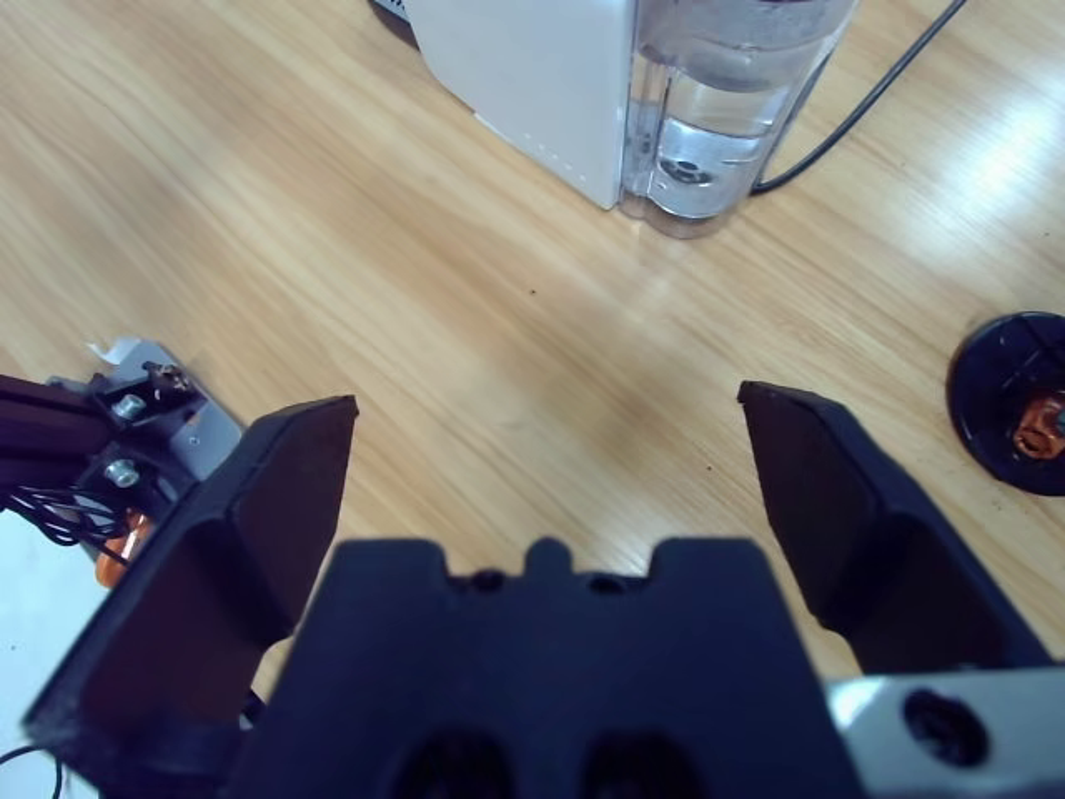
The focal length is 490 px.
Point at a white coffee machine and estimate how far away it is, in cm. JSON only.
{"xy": [533, 67], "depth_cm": 26.3}
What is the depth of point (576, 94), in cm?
25.5
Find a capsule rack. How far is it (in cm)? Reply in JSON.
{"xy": [1020, 401], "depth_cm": 27.3}
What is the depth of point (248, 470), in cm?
7.9
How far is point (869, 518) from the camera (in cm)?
7.3
